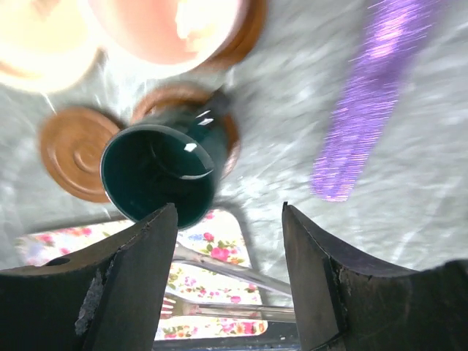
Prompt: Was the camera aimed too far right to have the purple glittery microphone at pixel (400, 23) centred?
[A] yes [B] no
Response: B

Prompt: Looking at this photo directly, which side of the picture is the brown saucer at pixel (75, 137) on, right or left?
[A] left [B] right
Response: A

